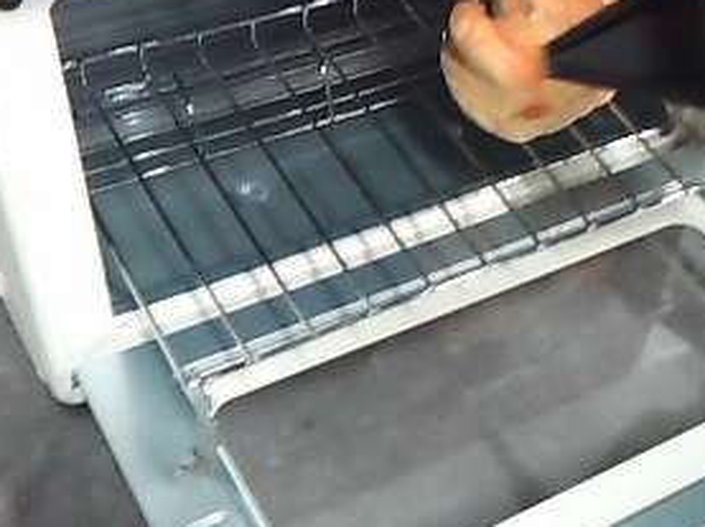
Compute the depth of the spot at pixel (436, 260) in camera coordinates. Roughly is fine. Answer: roughly 47 centimeters
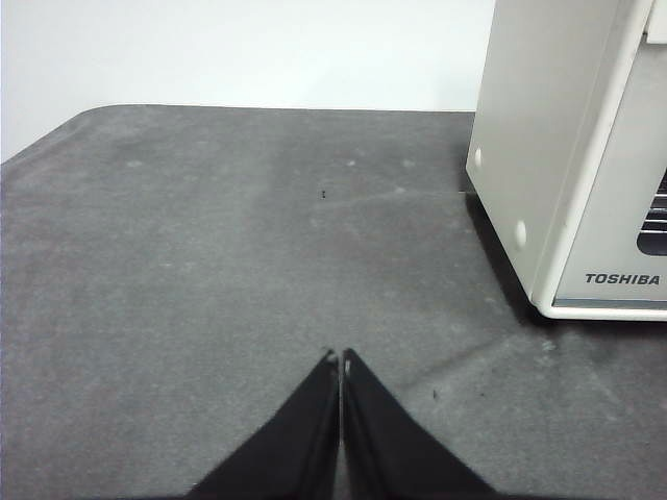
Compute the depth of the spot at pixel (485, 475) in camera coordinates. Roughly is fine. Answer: roughly 22 centimeters
